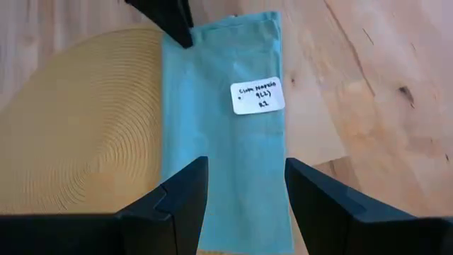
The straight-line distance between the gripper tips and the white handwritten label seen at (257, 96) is 14 centimetres.
